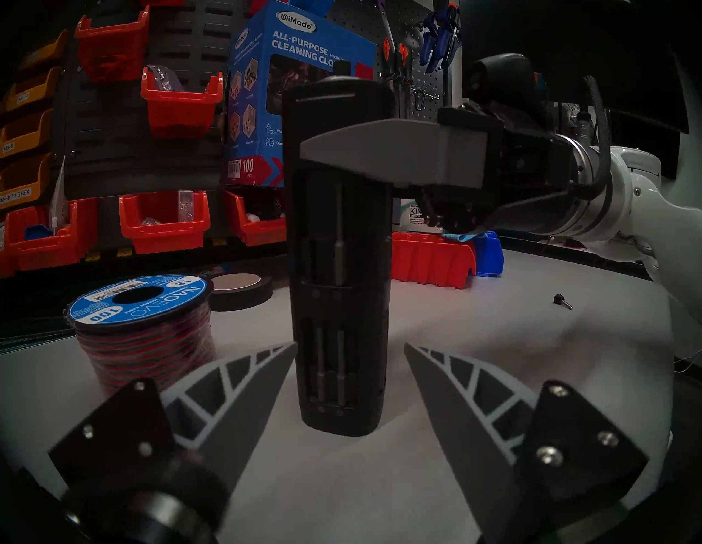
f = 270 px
Out of point (438, 138) and the black tape roll at (240, 290), which one is the farther away?
a: the black tape roll at (240, 290)
b: point (438, 138)
=> a
What's the straight distance from the black tape roll at (240, 290) over to point (438, 138)?
a: 17 cm
b: 32 cm
=> b
How far does the camera sit from point (284, 252)?
a: 15 cm
b: 7 cm
c: 32 cm
d: 67 cm
=> d
What's the distance from my viewpoint to point (420, 248)?
a: 44 cm
b: 77 cm
=> a
